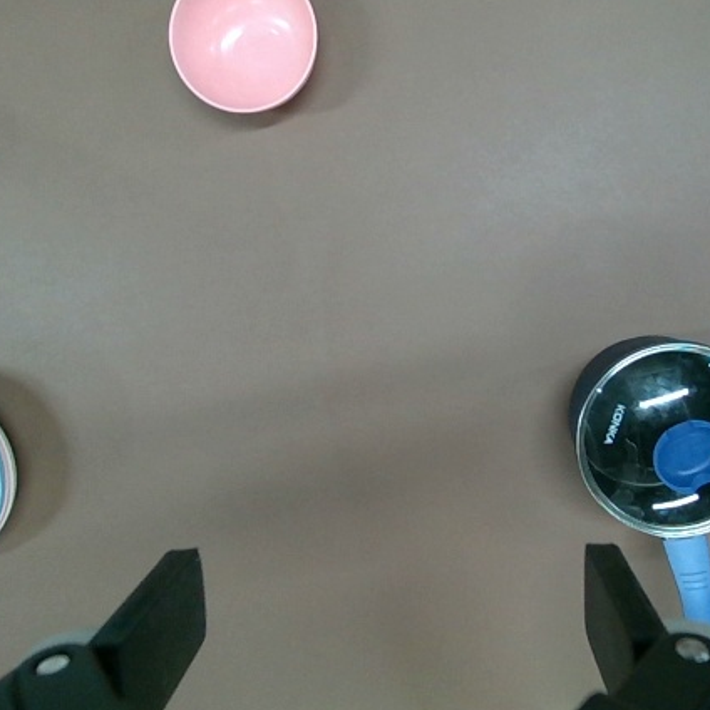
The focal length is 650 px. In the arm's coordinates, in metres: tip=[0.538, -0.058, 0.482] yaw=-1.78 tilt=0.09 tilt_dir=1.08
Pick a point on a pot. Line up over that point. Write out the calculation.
Pot: at (672, 429)
Going straight down, the gripper lands at: (465, 337)
Error right in the picture ≈ 0.175 m
Error up in the picture ≈ -0.066 m
Picture right, in the arm's axes = (cos(yaw), sin(yaw)) = (cos(-1.78), sin(-1.78)) = (-0.208, -0.978)
Picture up, in the arm's axes = (-sin(yaw), cos(yaw)) = (0.978, -0.208)
Move = error right · picture right + error up · picture up = 0.175 · (-0.208, -0.978) + (-0.066) · (0.978, -0.208) = (-0.101, -0.157) m
Goal = tip + move = (0.538, -0.058) + (-0.101, -0.157) = (0.437, -0.215) m
Length of the move = √((-0.101)² + (-0.157)²) = 0.187 m
Lined up to begin with (within 0.02 m)? 0.187 ≥ 0.02, so no
